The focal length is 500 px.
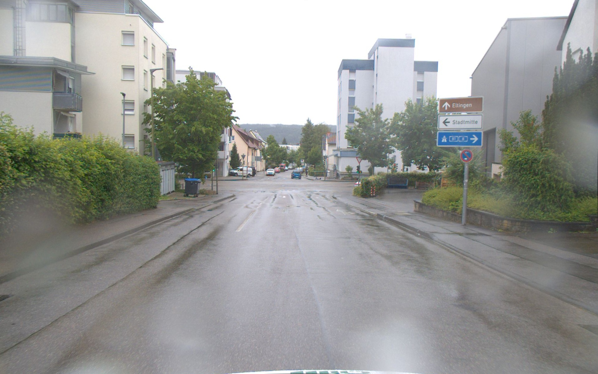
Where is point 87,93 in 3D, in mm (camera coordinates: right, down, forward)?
(-18050, -7203, 41866)

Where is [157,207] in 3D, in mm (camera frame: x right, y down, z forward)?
(-6902, 1041, 23722)

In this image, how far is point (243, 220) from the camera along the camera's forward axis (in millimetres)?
18168

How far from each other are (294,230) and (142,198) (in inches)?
317

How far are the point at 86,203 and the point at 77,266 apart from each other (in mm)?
6378

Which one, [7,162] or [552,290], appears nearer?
[552,290]

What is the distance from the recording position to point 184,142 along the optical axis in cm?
4258

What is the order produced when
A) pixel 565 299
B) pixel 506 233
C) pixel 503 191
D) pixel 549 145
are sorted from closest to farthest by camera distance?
pixel 565 299, pixel 506 233, pixel 549 145, pixel 503 191

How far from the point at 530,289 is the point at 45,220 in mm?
10934

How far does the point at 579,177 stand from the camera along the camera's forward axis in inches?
614

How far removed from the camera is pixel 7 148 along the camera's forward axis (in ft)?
36.5

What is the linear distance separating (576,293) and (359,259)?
13.3ft

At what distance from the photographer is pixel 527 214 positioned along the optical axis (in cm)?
1440

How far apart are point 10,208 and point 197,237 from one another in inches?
170

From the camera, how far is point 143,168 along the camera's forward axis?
67.0 ft

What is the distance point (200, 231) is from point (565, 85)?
40.3 ft

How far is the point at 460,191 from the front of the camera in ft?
66.5

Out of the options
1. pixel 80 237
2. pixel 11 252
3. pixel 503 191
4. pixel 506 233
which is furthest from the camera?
pixel 503 191

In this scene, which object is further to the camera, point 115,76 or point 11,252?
point 115,76

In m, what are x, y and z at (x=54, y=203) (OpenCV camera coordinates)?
(-6.25, 0.45, 12.59)

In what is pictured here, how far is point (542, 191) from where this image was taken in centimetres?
1433

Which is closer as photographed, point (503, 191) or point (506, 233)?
point (506, 233)

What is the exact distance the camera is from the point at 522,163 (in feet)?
48.2
